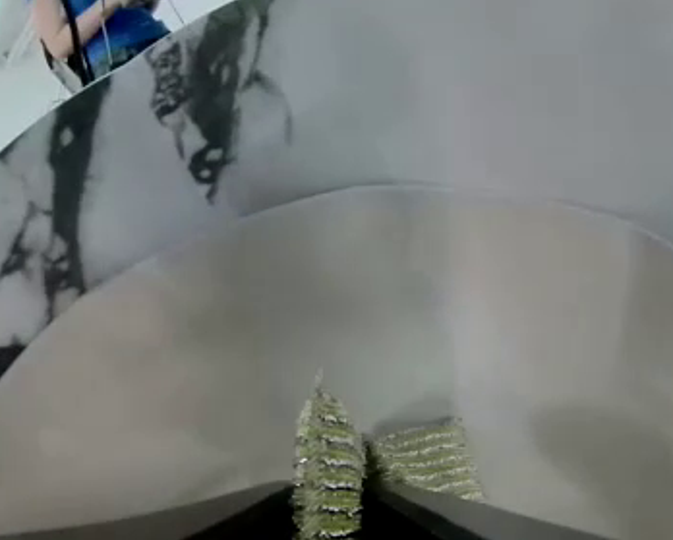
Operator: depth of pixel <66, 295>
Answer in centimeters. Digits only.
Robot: 9
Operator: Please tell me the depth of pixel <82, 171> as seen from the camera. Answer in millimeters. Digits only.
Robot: 96
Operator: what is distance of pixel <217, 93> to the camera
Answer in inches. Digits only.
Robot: 5
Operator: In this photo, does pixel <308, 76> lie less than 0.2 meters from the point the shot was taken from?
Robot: yes
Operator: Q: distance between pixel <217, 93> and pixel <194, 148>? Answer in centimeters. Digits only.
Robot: 3
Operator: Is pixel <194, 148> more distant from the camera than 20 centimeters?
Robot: no
